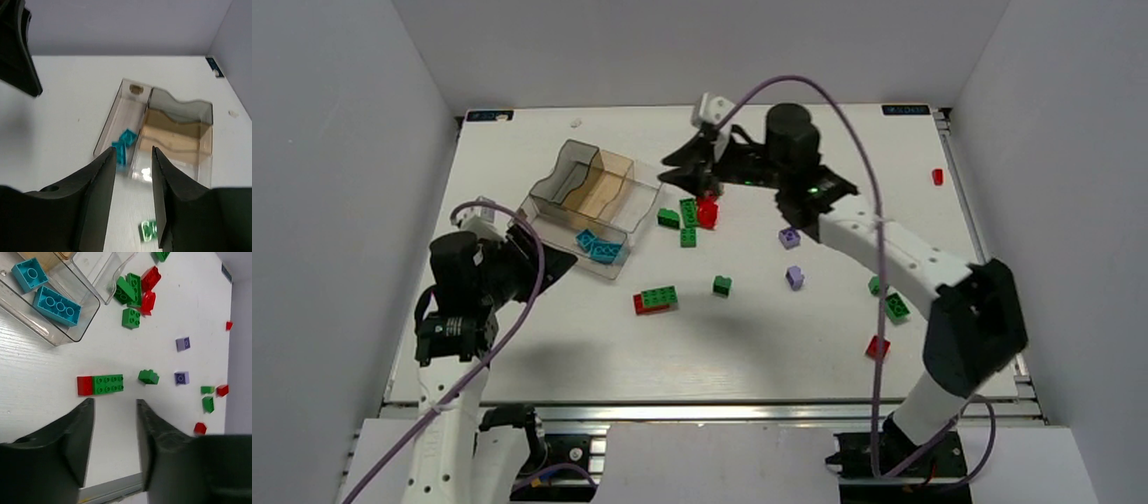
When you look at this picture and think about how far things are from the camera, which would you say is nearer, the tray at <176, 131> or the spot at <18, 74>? Between the tray at <176, 131> and the spot at <18, 74>, the one closer to the camera is the spot at <18, 74>.
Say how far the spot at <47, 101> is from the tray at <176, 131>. A straight line from the spot at <47, 101> to the tray at <176, 131> would be 0.341 m long.
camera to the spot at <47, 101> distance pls The z-distance from the camera to the spot at <47, 101> is 0.547 m.
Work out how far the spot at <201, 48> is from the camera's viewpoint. The camera sees the spot at <201, 48> at a depth of 0.758 m.
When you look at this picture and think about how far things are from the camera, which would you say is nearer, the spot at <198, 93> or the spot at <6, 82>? Comparing how far the spot at <198, 93> and the spot at <6, 82> are from the camera, the nearer is the spot at <6, 82>.
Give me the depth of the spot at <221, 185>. From the lens, the spot at <221, 185> is about 0.456 m away.
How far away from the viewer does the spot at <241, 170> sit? The distance between the lens and the spot at <241, 170> is 0.480 m.
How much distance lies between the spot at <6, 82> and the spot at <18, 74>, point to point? Measured in 3D, the distance from the spot at <6, 82> to the spot at <18, 74> is 0.019 m.
